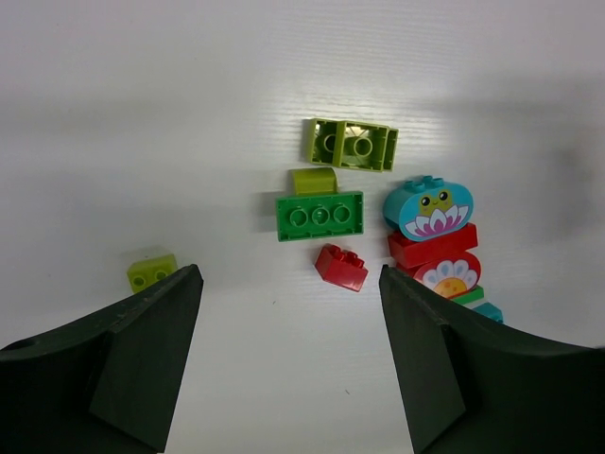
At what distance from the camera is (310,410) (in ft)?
1.13

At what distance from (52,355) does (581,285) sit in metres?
0.45

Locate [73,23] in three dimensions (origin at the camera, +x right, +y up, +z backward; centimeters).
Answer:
(-14.9, 13.1, -23.5)

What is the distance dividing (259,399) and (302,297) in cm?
10.4

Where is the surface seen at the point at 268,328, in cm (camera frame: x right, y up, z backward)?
(-3.2, -8.6, -31.5)

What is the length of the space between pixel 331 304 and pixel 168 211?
15.3cm

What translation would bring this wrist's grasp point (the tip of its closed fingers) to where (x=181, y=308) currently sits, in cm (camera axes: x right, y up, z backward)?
(-3.6, -1.0, 2.2)

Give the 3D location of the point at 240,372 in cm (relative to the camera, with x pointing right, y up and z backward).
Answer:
(-5.7, -12.5, -32.0)

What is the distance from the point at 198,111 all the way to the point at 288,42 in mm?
81

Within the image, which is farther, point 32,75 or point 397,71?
point 397,71

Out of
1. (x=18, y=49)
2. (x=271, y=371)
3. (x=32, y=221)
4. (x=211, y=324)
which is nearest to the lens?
(x=18, y=49)

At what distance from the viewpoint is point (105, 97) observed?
24.8 centimetres

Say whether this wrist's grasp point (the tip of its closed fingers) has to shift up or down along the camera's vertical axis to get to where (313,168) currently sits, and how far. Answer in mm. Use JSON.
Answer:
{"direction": "up", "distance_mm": 63}

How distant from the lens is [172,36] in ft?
0.81

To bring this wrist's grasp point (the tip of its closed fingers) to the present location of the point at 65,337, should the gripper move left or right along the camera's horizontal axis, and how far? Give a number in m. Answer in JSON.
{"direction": "left", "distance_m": 0.045}

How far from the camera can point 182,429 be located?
12.75 inches

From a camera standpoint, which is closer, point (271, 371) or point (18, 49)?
point (18, 49)

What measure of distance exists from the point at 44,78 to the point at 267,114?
147 millimetres

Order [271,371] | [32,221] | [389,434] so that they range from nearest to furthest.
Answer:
[32,221]
[271,371]
[389,434]

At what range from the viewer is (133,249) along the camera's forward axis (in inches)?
10.90

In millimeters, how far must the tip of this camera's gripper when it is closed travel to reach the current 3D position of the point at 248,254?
151

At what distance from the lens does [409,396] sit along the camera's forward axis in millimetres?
113

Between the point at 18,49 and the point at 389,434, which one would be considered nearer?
the point at 18,49

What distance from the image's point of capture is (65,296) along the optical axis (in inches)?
10.86

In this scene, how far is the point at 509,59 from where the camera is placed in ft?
0.97

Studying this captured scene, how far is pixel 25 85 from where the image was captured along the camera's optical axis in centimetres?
23.8

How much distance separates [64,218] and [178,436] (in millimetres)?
209
